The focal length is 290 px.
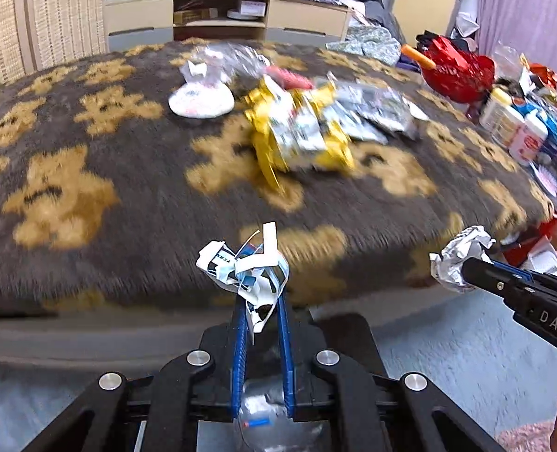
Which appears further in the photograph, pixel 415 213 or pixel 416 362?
pixel 416 362

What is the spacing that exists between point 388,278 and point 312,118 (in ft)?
0.586

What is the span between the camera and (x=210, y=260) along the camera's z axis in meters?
0.110

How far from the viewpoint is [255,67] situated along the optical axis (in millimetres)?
294

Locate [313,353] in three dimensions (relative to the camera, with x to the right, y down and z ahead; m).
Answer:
(0.011, 0.040, 0.082)

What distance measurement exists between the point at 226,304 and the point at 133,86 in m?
0.317

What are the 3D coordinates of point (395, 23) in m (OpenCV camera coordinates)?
(0.826, -1.393, 1.494)

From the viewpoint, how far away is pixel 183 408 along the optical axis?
5.7cm

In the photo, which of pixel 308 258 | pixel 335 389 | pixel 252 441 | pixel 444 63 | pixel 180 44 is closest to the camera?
pixel 335 389

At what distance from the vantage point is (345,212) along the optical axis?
22.5 centimetres

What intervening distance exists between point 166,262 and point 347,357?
135mm

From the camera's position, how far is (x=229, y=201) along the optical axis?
212mm

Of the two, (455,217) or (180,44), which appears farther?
(180,44)

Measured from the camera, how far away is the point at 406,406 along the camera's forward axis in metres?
0.059

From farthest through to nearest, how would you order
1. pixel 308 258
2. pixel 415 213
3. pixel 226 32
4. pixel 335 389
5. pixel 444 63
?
pixel 226 32, pixel 444 63, pixel 415 213, pixel 308 258, pixel 335 389

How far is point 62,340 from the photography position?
0.922ft

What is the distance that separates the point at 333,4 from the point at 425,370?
1735 millimetres

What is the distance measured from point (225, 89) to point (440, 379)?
2.294ft

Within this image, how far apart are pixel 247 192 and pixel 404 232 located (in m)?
0.135

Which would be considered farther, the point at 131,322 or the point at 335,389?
the point at 131,322

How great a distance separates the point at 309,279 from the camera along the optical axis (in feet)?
0.738

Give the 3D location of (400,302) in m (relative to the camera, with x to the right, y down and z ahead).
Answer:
(0.273, 0.168, 0.579)

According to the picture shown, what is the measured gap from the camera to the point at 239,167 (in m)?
0.239
